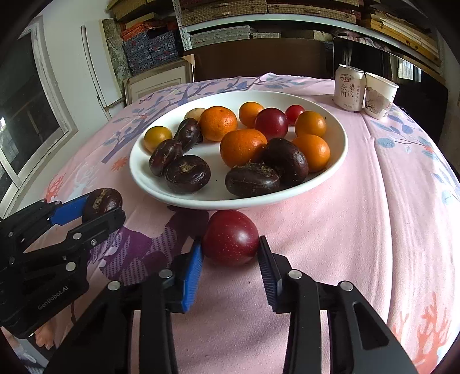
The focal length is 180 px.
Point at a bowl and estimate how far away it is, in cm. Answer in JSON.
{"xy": [141, 174], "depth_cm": 15.7}
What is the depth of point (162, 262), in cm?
13.1
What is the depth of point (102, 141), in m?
0.326
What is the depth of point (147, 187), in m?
0.134
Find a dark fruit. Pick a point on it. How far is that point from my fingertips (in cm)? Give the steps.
Where the fingertips would meet: pixel (232, 245), depth ≈ 12.9 cm
Dark fruit: pixel (187, 174), depth ≈ 14.9 cm
Ahead = object depth - fingertip depth = 14.9 - 12.9 = 2.0 cm
Right of the fingertips ≈ -3.9 cm
Down from the fingertips ≈ -5.5 cm
Distance = sqrt(ahead^2 + right^2 + down^2) = sqrt(2.0^2 + (-3.9)^2 + (-5.5)^2) = 7.0 cm
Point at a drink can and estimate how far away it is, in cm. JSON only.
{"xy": [350, 79], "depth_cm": 21.4}
